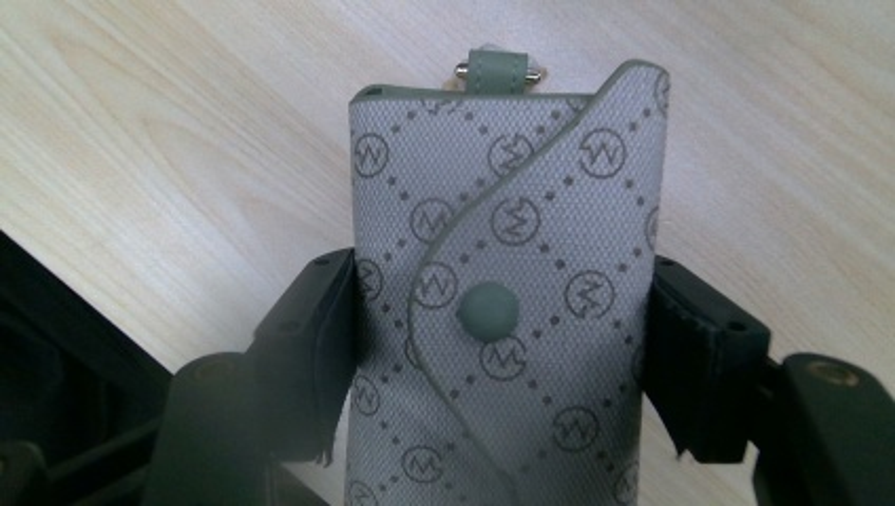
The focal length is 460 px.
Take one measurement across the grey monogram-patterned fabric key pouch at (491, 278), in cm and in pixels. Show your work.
Actual size ≈ 5.1 cm
Edge pixels: (360, 277), (649, 281)
Size in pixels = √((649 − 360)² + (281 − 277)²) = 289 px
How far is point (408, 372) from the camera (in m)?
0.08
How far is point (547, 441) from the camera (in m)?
0.08
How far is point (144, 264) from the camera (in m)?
0.17
